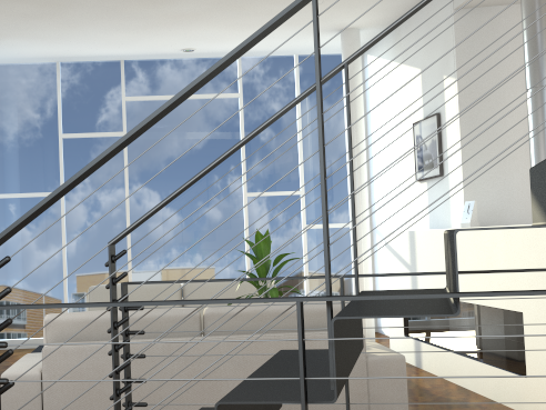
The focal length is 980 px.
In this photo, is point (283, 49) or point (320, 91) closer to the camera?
point (320, 91)

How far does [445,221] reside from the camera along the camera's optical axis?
6.52 meters

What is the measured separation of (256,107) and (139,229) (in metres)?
1.46

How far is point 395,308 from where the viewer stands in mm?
2159

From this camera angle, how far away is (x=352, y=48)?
7.54m

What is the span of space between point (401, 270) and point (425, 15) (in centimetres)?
175

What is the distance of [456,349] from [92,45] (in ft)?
12.5

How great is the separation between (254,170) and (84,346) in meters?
4.77

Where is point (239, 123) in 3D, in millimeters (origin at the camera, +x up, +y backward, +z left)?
(699, -8466, 294)

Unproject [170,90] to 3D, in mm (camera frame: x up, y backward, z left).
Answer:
(983, -8397, 883)

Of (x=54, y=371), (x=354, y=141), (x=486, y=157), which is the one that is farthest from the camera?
(x=354, y=141)

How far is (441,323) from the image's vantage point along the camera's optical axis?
5.73m

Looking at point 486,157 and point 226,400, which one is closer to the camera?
point 226,400

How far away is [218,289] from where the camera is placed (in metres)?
6.61

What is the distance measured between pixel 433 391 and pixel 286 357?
8.72 feet

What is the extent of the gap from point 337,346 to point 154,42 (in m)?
5.93

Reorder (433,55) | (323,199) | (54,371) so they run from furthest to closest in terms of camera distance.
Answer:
1. (433,55)
2. (54,371)
3. (323,199)

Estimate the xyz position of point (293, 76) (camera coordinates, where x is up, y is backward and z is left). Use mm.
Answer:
(1117, -8551, -174)

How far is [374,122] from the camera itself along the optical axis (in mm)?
8281

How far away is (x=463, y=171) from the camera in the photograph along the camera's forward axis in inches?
242

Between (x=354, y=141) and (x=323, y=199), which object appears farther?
(x=354, y=141)

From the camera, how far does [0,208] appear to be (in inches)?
322

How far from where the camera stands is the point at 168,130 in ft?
27.5
